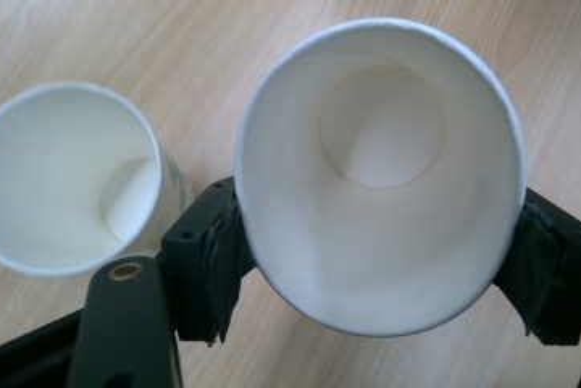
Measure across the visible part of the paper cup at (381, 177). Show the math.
Actual span ≈ 6.7 cm
Edges: (236, 177), (525, 177)
Span in the image = 525 - 236 = 289 px
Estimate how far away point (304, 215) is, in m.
0.11
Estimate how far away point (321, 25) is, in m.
0.23
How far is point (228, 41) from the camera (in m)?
0.23
